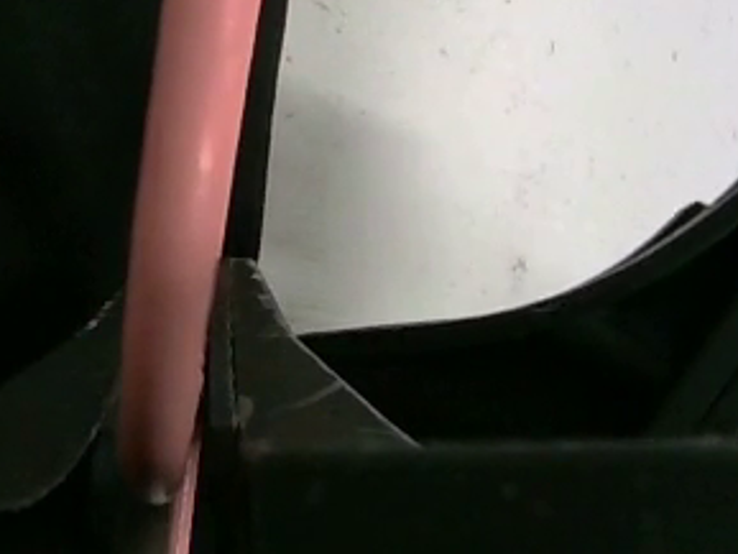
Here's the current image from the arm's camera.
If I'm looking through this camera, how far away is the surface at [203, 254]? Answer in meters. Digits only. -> 0.090
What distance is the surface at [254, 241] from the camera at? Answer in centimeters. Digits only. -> 24.4
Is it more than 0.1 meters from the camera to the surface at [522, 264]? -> Yes.
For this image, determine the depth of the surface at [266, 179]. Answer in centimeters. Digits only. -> 25.6
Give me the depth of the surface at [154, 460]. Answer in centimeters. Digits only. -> 9.3
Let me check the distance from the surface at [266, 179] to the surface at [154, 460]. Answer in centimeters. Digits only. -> 16.8
